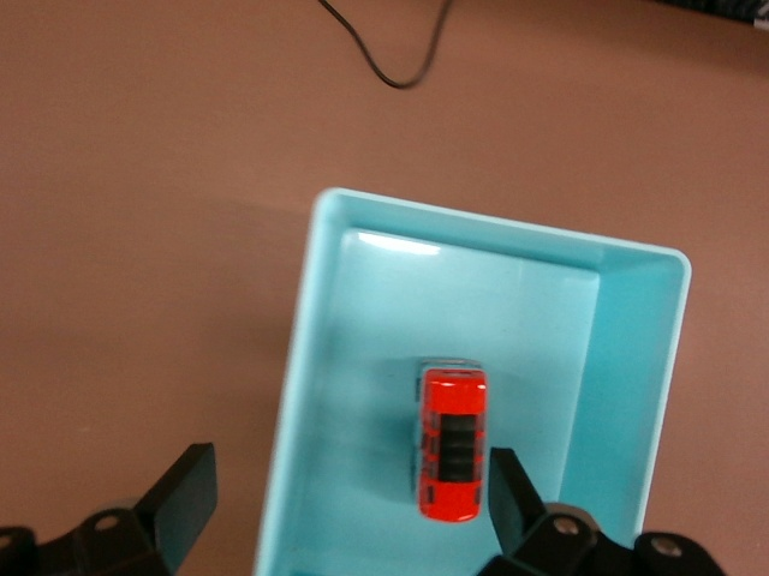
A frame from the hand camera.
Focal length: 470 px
The hand is nearer to either the blue box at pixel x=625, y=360 or the bus, and that one is the bus.
